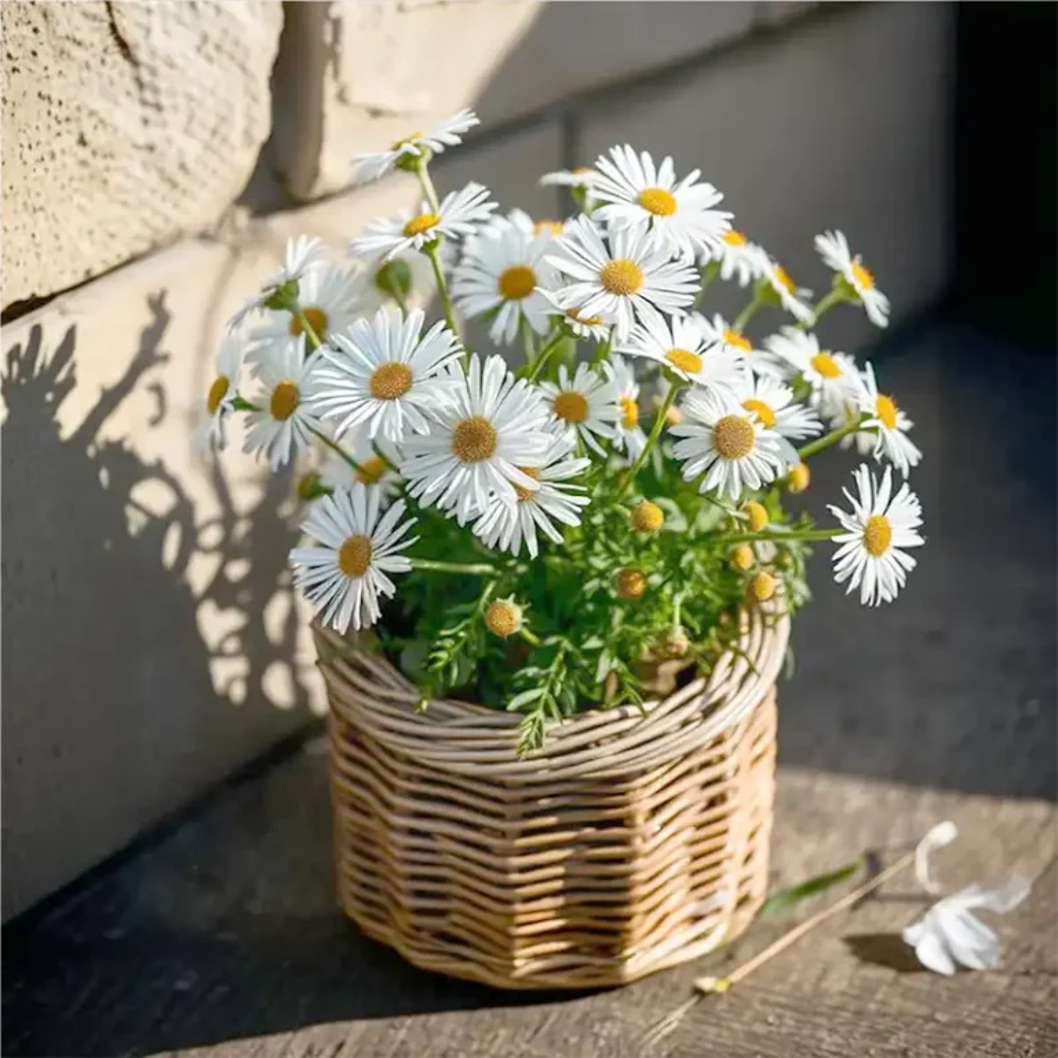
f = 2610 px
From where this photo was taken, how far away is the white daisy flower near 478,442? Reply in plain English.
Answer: Close to 31.1 in.
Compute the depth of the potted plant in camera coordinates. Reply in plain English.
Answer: The depth is 33.4 in.
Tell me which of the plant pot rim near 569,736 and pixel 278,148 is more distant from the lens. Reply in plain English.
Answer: Pixel 278,148, it's more distant.
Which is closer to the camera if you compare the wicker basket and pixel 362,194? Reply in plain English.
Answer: It looks like the wicker basket is nearer.
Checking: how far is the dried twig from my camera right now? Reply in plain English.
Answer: 36.8 in.
